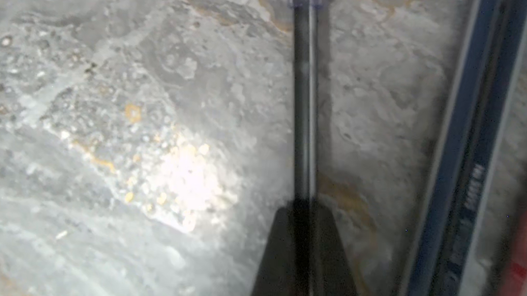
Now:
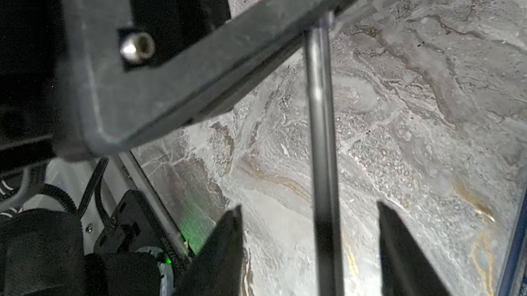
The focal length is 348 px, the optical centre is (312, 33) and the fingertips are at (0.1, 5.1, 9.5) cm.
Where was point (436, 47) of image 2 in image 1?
out of view
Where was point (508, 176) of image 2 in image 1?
[399, 131]
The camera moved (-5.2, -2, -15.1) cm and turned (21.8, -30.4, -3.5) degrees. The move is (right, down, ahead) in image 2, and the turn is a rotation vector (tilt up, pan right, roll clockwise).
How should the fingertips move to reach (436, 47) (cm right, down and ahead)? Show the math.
In image 1: out of view, so can't triangulate
Estimated depth ≈ 26.5 cm
Right of the camera = (x - centre x) * depth / focal length = (436 - 312) * 26.5 / 348 = 9.4 cm
Down from the camera = (y - centre y) * depth / focal length = (47 - 33) * 26.5 / 348 = 1.1 cm
Offset = (right, down, depth) - fingertips = (9.4, 1.1, 26.5) - (0.1, 5.1, 9.5) = (9.3, -4.0, 17.0) cm
Between the fingers? no
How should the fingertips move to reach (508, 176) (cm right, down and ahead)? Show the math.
In image 1: (399, 131)
Lens distortion: small
Without the rotation = (399, 131) rotated by (-21.8, 30.4, 3.5) degrees = (709, 410)
Disparity in y = 410 - 176 = 234 px
Pixels from centre = 410 - 33 = 377 px
Depth = (focal length * move down - pixels from centre * move ahead) / disparity = (348 * (-2) - 377 * (-15.1)) / 234 = (-696 - (-5692.7)) / 234 = 4996.7 / 234 = 21.4 cm
Right of the camera ≈ 12.2 cm
Down from the camera ≈ 8.2 cm
Offset = (right, down, depth) - fingertips = (12.2, 8.2, 21.4) - (0.1, 5.1, 9.5) = (12.1, 3.1, 11.9) cm
Between the fingers? no
